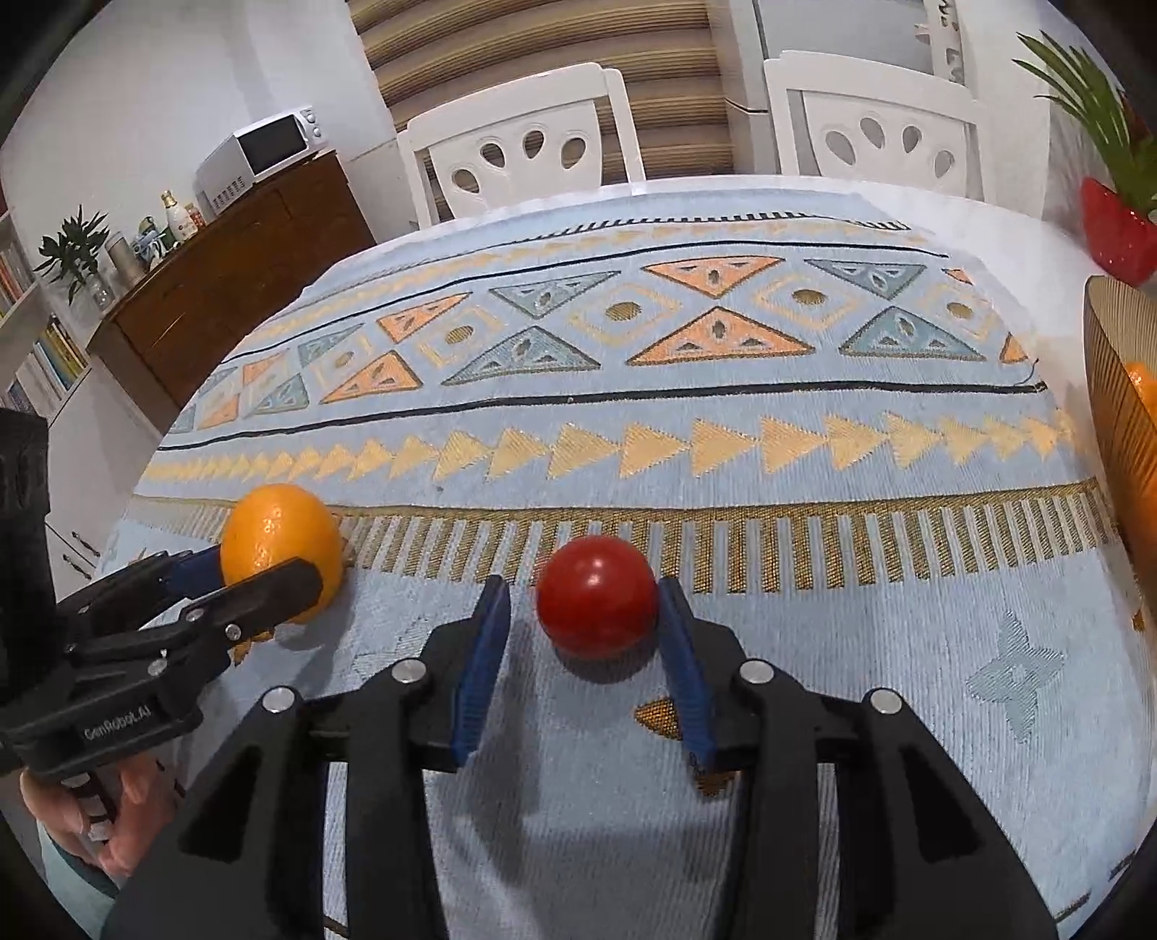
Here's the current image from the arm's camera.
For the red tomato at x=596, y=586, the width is 31 mm.
